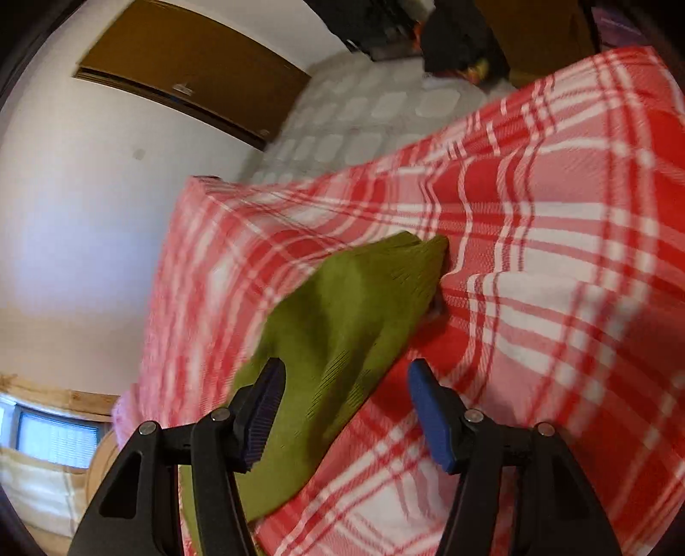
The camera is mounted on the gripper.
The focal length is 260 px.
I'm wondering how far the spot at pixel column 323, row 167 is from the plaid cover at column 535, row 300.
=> 140 centimeters
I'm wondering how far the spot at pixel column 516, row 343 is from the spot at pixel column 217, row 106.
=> 221 centimeters
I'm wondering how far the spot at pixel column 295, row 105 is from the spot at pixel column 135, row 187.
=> 148 centimeters
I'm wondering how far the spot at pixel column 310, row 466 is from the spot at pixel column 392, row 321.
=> 13 centimeters
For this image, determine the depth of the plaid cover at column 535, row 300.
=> 11 centimeters
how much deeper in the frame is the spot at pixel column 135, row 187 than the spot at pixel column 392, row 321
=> 123 centimeters
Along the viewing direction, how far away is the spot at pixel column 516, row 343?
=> 12 centimeters
